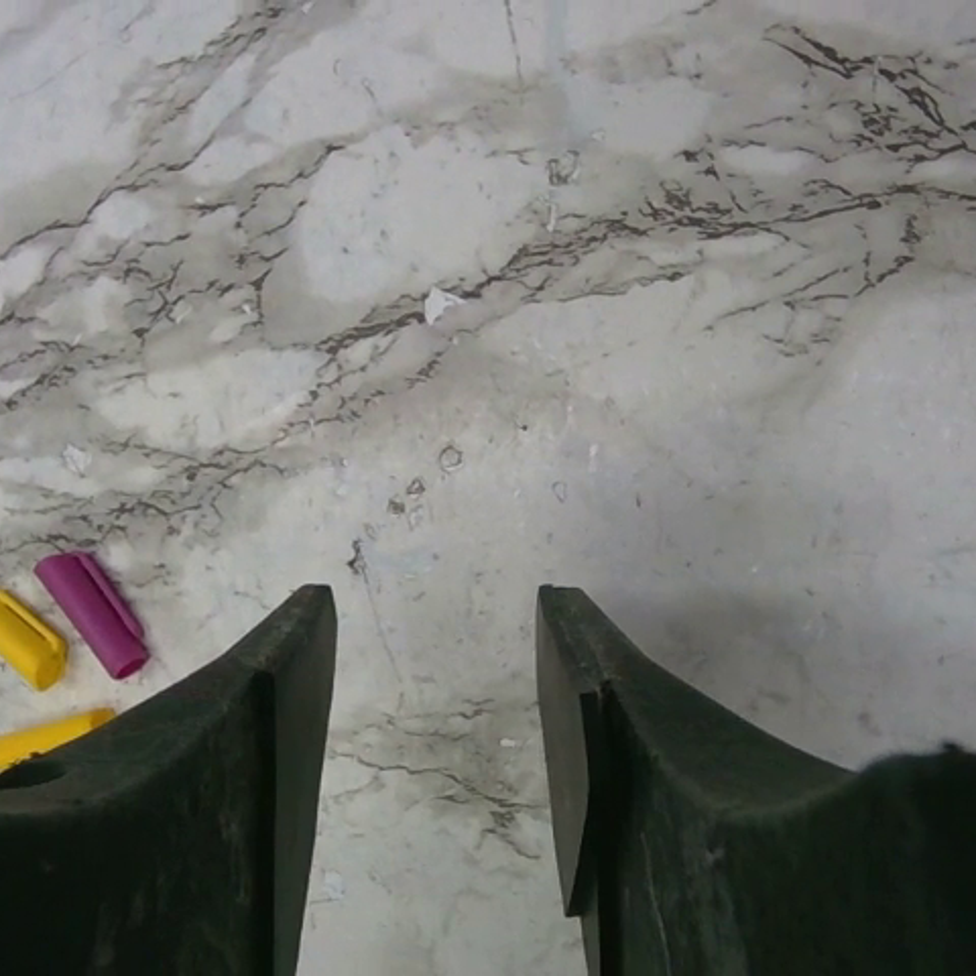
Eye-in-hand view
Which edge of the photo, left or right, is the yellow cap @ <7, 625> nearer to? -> left
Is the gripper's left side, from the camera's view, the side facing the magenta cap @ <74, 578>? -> yes
